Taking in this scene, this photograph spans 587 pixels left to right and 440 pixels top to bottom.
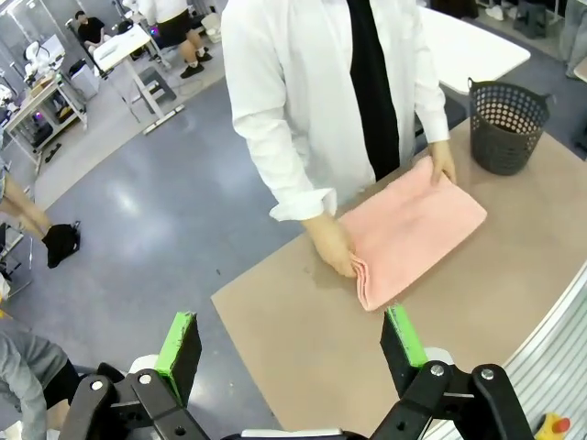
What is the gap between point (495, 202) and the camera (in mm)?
807

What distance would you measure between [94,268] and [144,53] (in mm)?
4009

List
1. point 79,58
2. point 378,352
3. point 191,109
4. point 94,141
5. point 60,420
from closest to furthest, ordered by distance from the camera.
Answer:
point 378,352 → point 60,420 → point 191,109 → point 94,141 → point 79,58

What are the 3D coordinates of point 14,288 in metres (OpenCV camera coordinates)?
(-2.790, 0.628, 2.447)

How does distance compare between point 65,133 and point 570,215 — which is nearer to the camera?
point 570,215

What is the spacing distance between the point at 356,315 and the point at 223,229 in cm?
154.0

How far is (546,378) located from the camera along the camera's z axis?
2.075 ft

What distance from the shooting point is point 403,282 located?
2.469 feet

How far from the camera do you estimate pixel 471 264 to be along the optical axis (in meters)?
0.737

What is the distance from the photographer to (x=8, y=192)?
1837 millimetres

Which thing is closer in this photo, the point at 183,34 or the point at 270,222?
the point at 270,222

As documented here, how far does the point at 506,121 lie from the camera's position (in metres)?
0.877

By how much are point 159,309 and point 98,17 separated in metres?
5.099

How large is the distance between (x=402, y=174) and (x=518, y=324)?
1.731 ft

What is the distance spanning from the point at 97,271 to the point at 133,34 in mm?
2398

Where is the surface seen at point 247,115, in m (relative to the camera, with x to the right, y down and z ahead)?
(-0.097, -0.235, 0.683)

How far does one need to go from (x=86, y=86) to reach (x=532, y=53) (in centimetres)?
588.5

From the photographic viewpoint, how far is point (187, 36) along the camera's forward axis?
3250 mm

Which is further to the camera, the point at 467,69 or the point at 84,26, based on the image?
the point at 84,26

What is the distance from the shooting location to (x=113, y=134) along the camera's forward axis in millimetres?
3334

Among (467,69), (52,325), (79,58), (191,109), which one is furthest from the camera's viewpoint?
(79,58)

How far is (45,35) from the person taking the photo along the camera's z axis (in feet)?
12.394

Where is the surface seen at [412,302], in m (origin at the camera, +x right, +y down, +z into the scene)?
(0.280, 0.181, 0.730)
